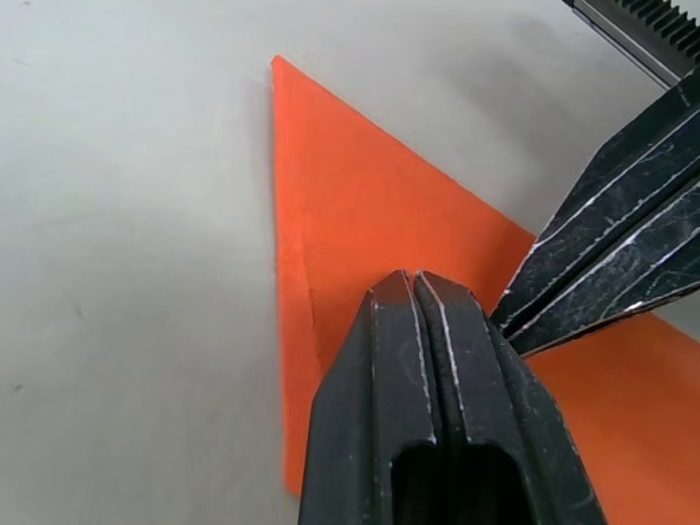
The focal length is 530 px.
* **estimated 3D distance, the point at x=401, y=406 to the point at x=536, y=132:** 9.8 cm.
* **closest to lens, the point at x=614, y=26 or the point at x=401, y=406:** The point at x=401, y=406.
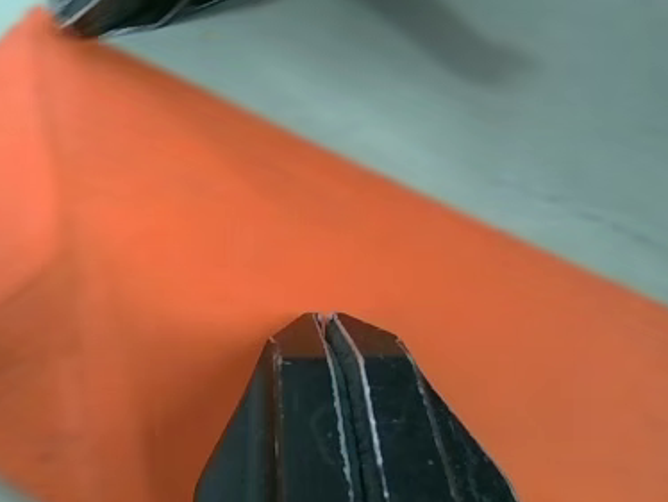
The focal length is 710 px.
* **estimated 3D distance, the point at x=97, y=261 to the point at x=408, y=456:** 5.6 cm.
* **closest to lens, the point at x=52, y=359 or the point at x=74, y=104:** The point at x=52, y=359.
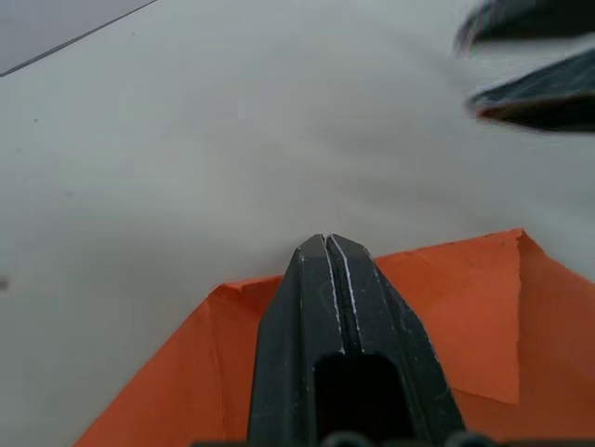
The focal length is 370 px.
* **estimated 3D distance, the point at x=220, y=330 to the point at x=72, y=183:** 5.9 cm.
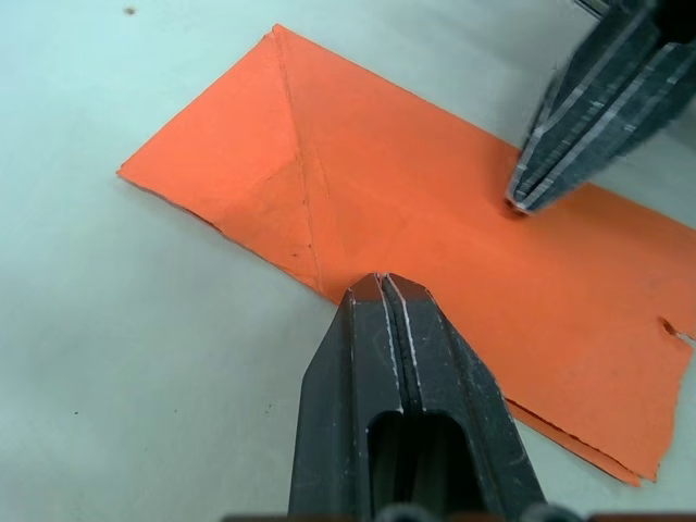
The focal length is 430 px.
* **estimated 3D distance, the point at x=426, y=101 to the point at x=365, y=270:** 6.0 cm.
